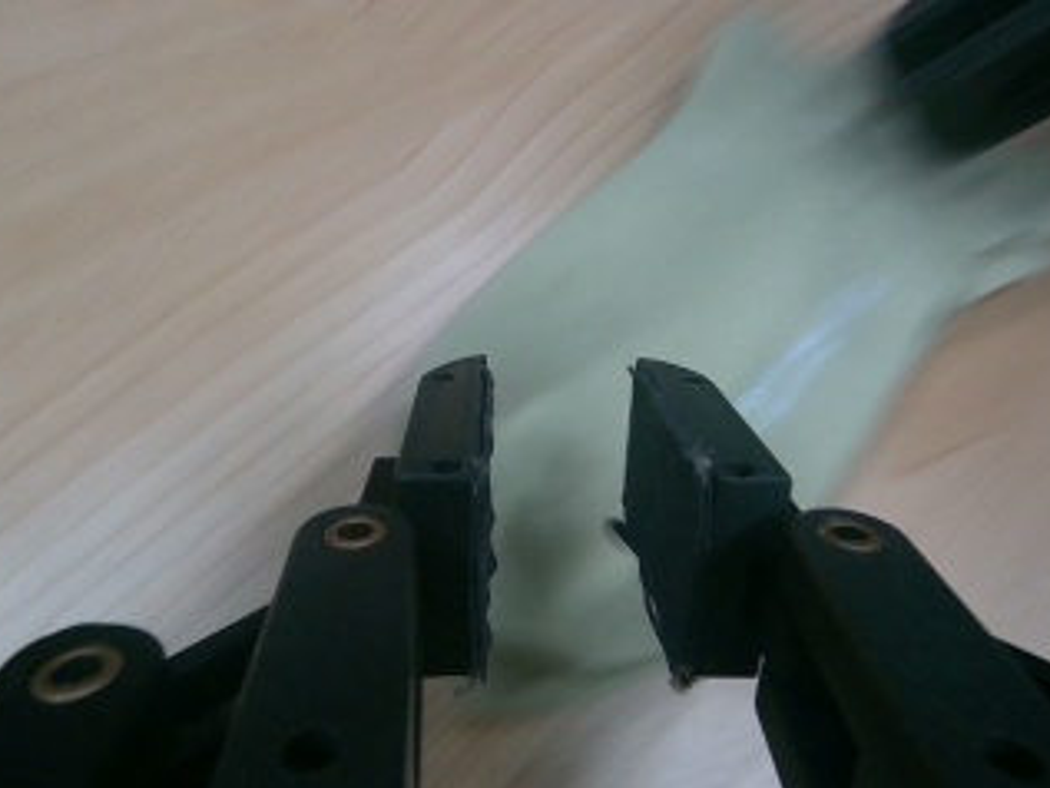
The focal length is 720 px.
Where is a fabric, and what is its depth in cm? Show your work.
Location: (773, 256)
Endpoints: (562, 219), (835, 484)
Apparent size = sqrt((835 - 562)^2 + (484 - 219)^2) = 380 px
Actual size: about 8.4 cm
Distance from the camera = focal length * actual size / apparent size = 720 * 8.4 / 380 = 15.9 cm
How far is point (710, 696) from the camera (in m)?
0.12
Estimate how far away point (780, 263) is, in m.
0.17
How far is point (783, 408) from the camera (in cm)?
15.3
